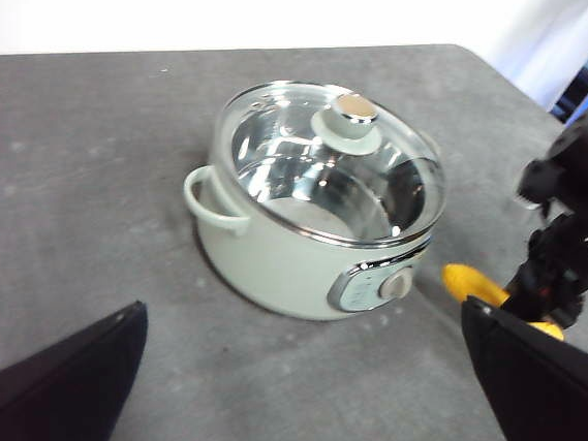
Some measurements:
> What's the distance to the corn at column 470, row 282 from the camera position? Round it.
19 in
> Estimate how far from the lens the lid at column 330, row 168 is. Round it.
22 in
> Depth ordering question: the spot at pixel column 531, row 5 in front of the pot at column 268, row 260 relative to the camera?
no
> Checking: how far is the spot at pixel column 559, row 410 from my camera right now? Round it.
4 in
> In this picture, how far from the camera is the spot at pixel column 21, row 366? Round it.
4 in
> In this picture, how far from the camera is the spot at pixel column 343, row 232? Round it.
22 in
